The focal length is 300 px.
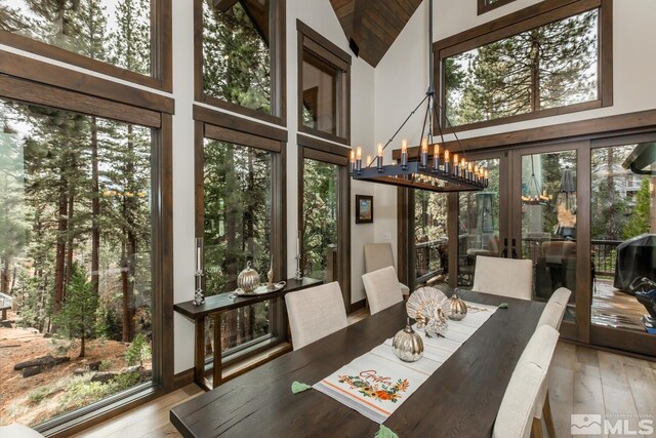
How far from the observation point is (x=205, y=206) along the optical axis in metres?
2.92

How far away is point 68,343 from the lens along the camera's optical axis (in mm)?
2189

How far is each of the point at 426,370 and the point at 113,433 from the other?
7.19 ft

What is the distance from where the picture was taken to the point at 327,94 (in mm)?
4555

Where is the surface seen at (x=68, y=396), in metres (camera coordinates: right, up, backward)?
(-1.86, -1.27, -2.18)

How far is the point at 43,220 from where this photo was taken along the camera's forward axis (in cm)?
208

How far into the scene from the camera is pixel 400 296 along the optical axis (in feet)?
9.68

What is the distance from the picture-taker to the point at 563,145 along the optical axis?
3.62 meters

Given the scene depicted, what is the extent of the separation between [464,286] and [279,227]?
2802 millimetres

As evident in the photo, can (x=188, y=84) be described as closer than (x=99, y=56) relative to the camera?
No

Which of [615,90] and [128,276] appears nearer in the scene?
[128,276]

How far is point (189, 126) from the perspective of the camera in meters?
2.75

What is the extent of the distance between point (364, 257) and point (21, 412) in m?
4.00

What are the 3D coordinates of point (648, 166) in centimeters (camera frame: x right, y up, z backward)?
(341, 56, -324)

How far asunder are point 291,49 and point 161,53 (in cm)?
167

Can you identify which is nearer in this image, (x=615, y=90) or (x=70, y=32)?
(x=70, y=32)

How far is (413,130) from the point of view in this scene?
4777mm

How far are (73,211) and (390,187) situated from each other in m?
4.10

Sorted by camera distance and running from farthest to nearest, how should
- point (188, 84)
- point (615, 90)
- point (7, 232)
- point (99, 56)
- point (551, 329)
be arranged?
point (615, 90) > point (188, 84) > point (99, 56) > point (7, 232) > point (551, 329)

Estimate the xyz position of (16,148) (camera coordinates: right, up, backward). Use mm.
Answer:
(-2012, 458, -1968)

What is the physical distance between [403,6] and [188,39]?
130 inches

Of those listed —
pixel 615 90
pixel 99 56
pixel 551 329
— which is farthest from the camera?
pixel 615 90

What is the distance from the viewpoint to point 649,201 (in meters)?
3.24
